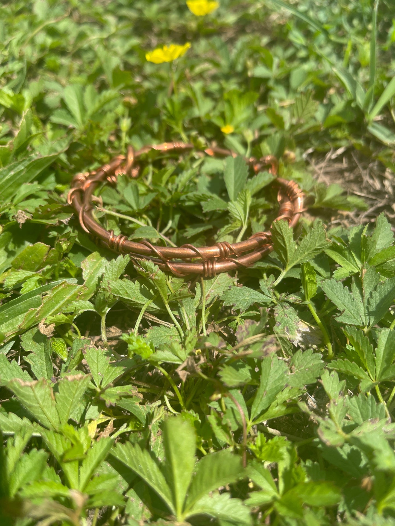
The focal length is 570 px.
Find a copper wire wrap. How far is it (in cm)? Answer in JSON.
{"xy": [187, 251], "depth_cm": 16.5}
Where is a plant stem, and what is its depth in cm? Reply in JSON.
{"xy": [244, 428], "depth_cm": 13.6}
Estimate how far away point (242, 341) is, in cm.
14.1
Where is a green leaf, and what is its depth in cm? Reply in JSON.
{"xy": [178, 457], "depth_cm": 12.7}
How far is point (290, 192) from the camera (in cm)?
18.8
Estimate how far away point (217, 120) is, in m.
0.221
